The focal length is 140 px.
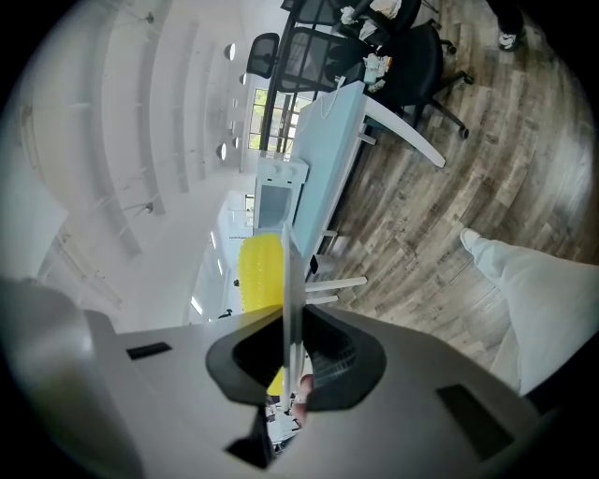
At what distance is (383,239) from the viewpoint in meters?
1.084

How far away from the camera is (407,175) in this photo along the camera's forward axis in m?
0.846

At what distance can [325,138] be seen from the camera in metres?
0.508

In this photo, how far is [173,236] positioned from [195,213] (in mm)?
987

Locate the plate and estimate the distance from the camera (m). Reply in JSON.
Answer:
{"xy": [287, 280], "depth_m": 0.094}

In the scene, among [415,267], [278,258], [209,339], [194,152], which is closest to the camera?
[209,339]

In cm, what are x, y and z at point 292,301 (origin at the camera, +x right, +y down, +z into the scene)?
(-0.5, 4.4, 9.1)

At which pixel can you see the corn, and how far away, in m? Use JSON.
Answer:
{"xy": [259, 272], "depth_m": 0.106}

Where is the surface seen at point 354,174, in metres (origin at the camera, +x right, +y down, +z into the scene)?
(0.603, -0.697, 1.426)

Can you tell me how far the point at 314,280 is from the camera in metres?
2.298

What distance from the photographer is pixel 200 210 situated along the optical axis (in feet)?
12.476

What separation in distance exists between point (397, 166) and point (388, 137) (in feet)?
1.035

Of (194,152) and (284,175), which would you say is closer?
(284,175)

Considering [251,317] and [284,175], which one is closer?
[251,317]

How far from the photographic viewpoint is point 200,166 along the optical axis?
416.7 cm

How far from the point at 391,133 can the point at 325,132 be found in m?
0.927

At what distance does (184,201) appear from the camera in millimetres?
3748

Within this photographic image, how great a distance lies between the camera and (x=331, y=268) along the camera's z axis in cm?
178.2

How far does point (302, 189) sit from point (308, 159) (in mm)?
161
